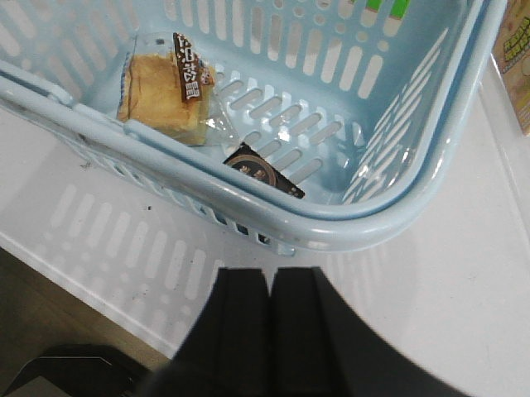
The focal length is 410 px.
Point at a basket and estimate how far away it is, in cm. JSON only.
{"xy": [350, 93], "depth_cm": 39.0}
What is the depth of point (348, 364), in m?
0.071
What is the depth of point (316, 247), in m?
0.178
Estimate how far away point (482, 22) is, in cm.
22.3
